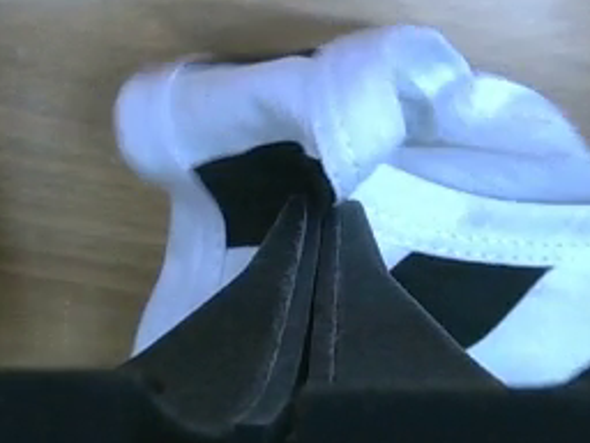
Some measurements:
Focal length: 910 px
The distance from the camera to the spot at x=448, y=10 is 18.2cm.
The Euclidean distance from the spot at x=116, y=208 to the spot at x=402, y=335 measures 10.2cm.
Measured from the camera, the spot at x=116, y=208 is 18.2cm away.
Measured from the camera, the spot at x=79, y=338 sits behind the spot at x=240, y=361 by 10.2cm.
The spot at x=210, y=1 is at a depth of 17.4cm.
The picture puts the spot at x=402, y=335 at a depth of 9.1cm.
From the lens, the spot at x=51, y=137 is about 17.6cm away.
